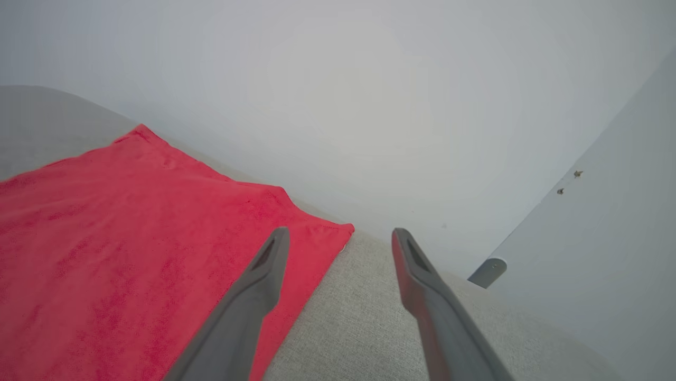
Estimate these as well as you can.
Please compare the pale wall at 369,106 and the spot at pixel 517,126 and say which is nearer to the camera. Reply in plain English.
Answer:
Closer: the spot at pixel 517,126
is the camera less than 20 cm away from the spot at pixel 513,290
Answer:
no
Depth of the spot at pixel 124,289 from the viewer? Reply in plain English.
Answer:
20.5 cm.
Which one's nearer, the spot at pixel 330,82 or the spot at pixel 131,252? Reply in plain English.
Answer:
The spot at pixel 131,252 is nearer the lens.
I'm trying to figure out if the spot at pixel 621,286 or the spot at pixel 564,38 is closer to the camera. Which? Reply in plain English.
Answer:
The spot at pixel 564,38 is the nearer one.
